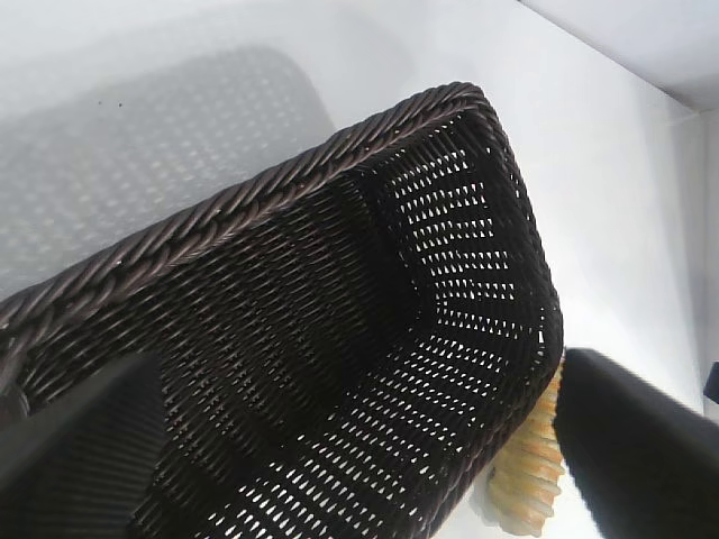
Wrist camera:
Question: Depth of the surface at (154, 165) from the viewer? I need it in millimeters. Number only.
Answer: 364

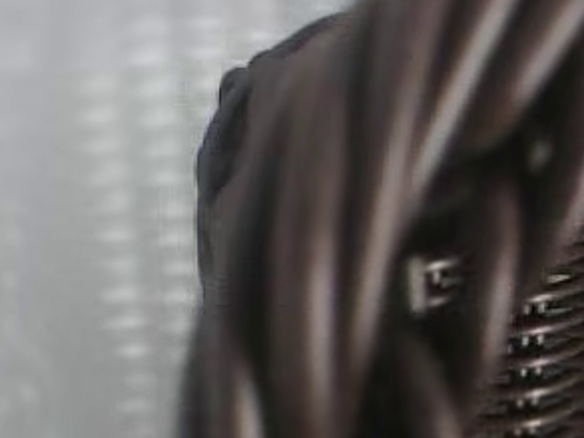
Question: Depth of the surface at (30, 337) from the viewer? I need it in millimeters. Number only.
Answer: 228

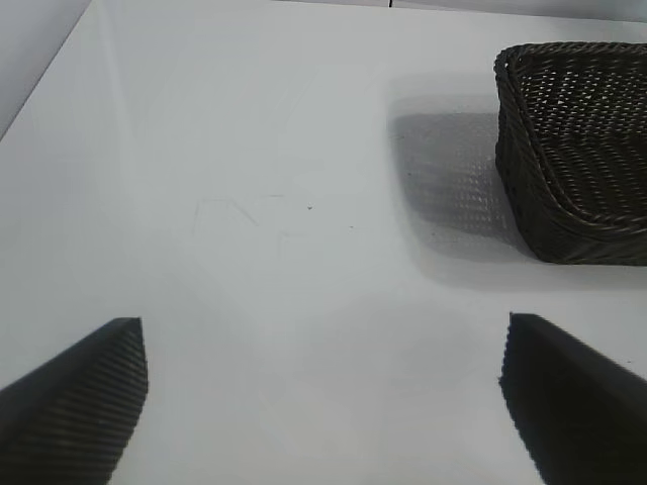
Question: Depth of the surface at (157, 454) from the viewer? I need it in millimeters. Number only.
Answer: 354

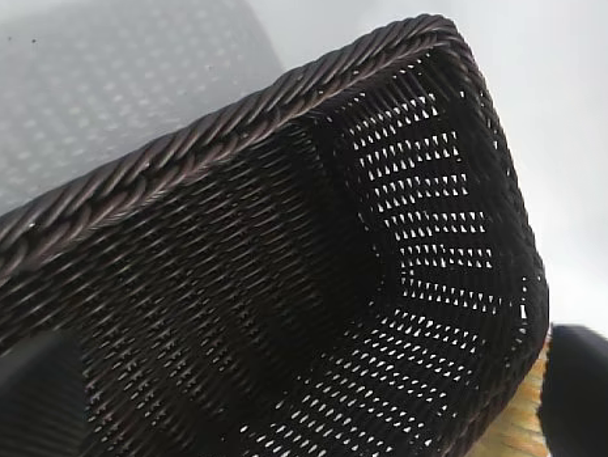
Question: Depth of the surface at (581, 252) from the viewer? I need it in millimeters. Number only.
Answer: 651

